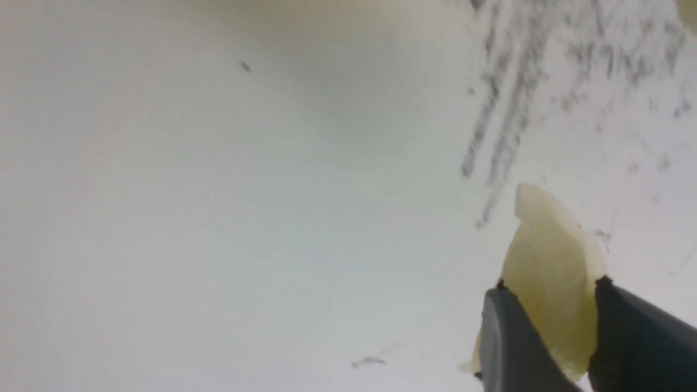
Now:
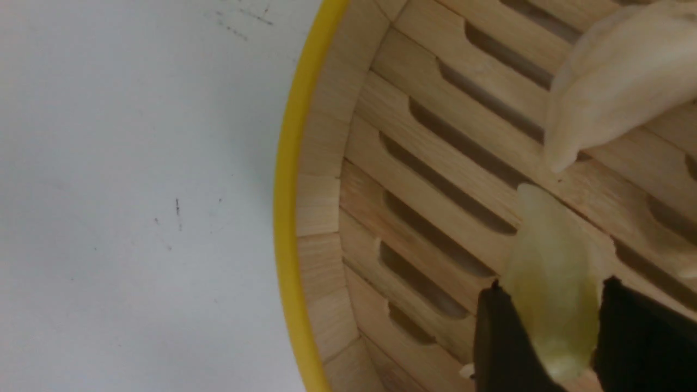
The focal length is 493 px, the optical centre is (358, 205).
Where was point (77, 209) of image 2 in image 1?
out of view
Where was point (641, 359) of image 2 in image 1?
on the gripper
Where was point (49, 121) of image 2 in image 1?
out of view
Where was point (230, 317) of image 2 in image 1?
out of view
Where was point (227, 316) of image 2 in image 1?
out of view
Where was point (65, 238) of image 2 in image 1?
out of view
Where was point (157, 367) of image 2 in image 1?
out of view
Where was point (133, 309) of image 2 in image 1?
out of view
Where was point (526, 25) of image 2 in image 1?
out of view
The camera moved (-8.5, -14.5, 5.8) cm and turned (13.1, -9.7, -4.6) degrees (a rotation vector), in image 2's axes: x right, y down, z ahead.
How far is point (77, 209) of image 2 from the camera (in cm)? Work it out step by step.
In image 1: out of view, so can't triangulate
Depth ≈ 26.3 cm
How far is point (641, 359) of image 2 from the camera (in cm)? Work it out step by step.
In image 1: it moves with the camera, so can't triangulate
Depth ≈ 8.9 cm
